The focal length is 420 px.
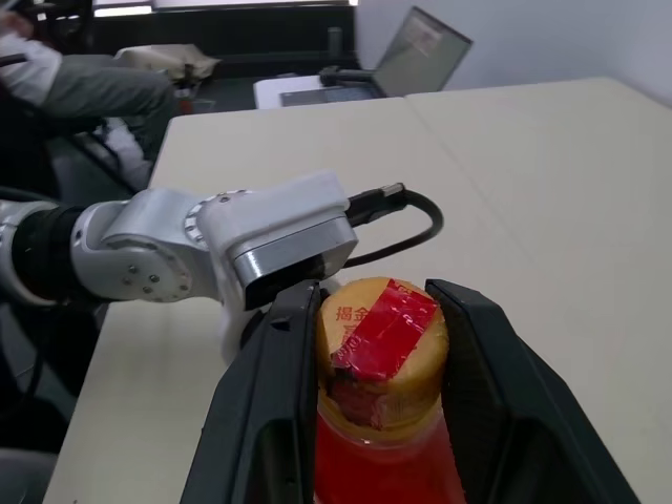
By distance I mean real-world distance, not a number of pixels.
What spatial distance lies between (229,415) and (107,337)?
0.332 meters

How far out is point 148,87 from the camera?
1.343 meters

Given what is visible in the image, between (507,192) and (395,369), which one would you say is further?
(507,192)

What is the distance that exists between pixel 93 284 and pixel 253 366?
0.205m

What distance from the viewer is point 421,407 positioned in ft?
0.271

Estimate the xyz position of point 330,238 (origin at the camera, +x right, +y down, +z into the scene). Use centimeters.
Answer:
(-0.1, -0.4, 14.2)

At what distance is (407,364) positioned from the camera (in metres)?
0.077

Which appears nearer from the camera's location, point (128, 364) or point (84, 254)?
point (84, 254)

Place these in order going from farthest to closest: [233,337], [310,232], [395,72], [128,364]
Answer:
[395,72] > [128,364] > [233,337] > [310,232]

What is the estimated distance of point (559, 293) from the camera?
0.359 m

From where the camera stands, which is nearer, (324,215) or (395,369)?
(395,369)

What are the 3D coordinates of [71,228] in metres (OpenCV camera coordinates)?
(-0.149, -0.013, 0.235)

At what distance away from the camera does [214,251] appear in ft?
0.483

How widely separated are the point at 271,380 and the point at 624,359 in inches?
13.34

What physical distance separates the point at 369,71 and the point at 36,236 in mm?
945

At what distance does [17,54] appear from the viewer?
1.150 meters

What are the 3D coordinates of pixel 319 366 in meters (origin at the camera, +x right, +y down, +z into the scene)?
(-0.002, 0.023, 0.081)

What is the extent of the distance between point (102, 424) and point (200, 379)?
0.230 feet

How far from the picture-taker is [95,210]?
0.231 m

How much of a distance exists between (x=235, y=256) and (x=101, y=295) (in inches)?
5.82

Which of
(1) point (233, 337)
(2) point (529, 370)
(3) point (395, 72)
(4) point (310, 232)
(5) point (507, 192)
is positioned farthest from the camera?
(3) point (395, 72)

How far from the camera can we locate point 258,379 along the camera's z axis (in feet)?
0.213

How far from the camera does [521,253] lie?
397mm
